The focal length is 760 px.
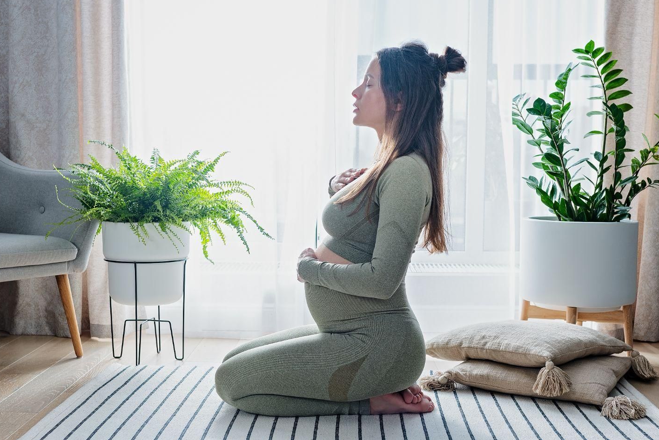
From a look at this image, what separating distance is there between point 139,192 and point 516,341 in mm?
1315

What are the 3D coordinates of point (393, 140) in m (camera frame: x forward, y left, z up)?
(2.04, -0.17, 0.21)

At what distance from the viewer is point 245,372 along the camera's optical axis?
2080mm

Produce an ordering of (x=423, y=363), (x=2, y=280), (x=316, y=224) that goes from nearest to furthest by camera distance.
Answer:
(x=423, y=363) < (x=2, y=280) < (x=316, y=224)

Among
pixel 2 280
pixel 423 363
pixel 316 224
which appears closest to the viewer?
pixel 423 363

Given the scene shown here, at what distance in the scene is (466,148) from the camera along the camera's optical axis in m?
3.22

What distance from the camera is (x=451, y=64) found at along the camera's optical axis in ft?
6.67

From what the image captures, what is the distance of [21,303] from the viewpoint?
3.20 m

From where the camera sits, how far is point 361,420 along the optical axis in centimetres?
208

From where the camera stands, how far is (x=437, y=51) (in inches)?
126

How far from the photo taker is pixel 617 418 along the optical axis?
6.96 feet

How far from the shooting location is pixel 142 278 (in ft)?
8.49

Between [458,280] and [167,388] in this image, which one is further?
[458,280]

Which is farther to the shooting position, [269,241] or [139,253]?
[269,241]

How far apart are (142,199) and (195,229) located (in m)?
0.70

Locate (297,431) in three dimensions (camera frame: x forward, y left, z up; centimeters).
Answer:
(199, 9, -56)

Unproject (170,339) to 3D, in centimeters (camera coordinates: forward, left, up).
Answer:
(314, 66, -50)

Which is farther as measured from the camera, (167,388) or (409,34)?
(409,34)

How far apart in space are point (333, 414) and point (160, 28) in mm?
1881

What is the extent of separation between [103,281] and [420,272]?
135cm

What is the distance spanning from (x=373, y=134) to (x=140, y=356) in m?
1.29

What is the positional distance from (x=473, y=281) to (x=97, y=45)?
1.85m

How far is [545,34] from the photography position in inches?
123
